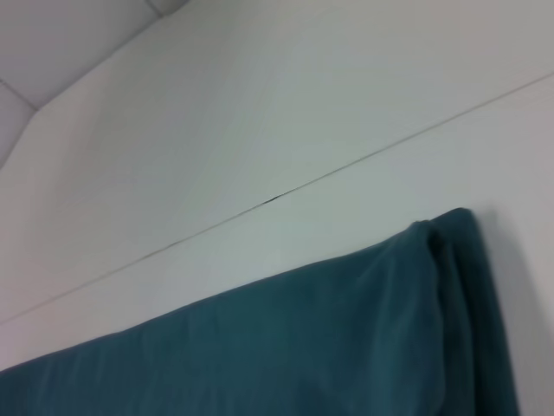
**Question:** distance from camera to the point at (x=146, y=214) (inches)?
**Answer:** 20.8 inches from the camera.

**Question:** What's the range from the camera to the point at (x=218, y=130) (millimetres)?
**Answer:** Roughly 542 millimetres.

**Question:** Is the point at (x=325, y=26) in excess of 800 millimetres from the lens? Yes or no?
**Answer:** no

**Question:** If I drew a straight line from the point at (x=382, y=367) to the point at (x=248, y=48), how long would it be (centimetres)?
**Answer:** Approximately 46.2 centimetres.

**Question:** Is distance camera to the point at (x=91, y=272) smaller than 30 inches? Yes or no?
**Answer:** yes

